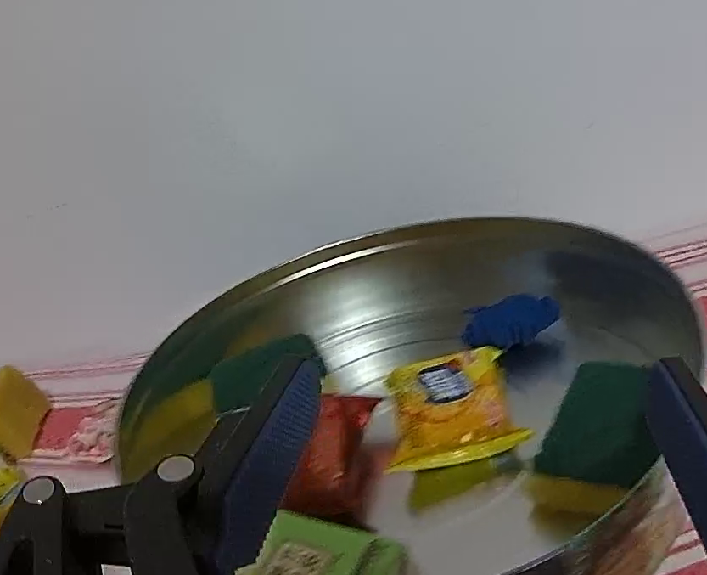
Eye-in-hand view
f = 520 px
Operator: What distance separates pixel (x=120, y=179) from the camera in cm? Round it.
Robot: 38 centimeters
Operator: Is it the tin located at (x=390, y=239) or the green pack located at (x=322, y=561) that's farther from the camera?
Robot: the tin
Operator: I need the actual distance from the green pack located at (x=322, y=561) to the tin located at (x=390, y=239), not the on-screen one. (in cm) Round it.
Robot: 22 centimeters
Operator: Need the closer of pixel (x=419, y=106) and pixel (x=38, y=241) to the camera.
Robot: pixel (x=419, y=106)
